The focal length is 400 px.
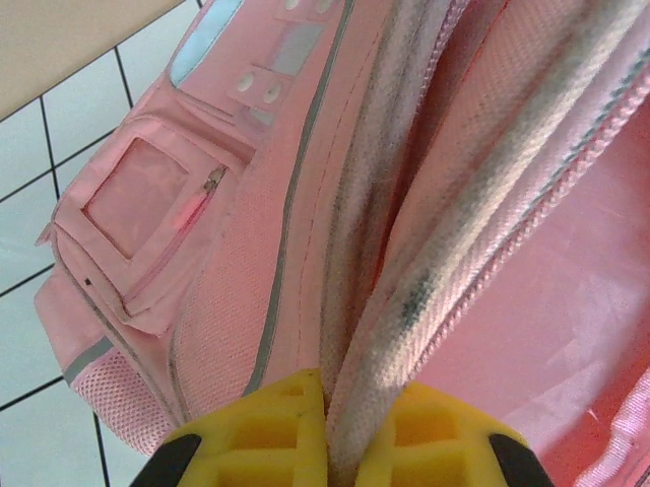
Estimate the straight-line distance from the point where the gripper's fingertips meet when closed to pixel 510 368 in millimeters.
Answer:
88

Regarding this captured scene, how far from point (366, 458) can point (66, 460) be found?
0.343 metres

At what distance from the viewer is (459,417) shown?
0.228 ft

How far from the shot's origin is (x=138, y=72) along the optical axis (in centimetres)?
38.8

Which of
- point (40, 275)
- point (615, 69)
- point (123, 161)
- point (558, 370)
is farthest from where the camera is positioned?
point (40, 275)

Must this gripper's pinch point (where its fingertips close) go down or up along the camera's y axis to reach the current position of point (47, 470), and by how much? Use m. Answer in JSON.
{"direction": "down", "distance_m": 0.138}

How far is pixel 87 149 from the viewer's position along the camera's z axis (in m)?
0.382

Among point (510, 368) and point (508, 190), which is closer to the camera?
point (508, 190)

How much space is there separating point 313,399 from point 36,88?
0.498 m

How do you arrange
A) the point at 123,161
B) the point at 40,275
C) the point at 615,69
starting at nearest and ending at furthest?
1. the point at 615,69
2. the point at 123,161
3. the point at 40,275

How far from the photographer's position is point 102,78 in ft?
1.318

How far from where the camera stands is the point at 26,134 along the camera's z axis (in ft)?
1.363

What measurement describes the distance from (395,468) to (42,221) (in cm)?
42.5

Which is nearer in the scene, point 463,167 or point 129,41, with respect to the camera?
point 463,167

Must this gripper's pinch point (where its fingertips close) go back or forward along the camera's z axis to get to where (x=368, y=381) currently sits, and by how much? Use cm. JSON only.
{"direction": "back", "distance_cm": 3.5}

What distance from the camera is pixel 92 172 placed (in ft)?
0.957

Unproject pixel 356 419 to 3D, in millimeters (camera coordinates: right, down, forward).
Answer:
(5, 25, 59)

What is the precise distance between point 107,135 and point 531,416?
0.403 m

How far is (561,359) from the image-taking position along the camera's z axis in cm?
14.7

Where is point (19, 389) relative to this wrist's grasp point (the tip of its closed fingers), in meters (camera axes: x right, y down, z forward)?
(-0.256, 0.086, 0.240)

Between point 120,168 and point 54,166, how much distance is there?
0.516 ft

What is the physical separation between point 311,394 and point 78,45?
462 millimetres

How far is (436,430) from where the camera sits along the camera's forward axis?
0.221ft

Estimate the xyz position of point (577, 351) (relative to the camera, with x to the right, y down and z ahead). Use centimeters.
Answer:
(9.4, 3.9, 14.6)

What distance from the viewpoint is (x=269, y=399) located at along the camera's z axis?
0.076 m

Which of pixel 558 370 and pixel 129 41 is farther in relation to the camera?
pixel 129 41

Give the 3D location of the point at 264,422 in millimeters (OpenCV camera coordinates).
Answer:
(-10, 31, 70)
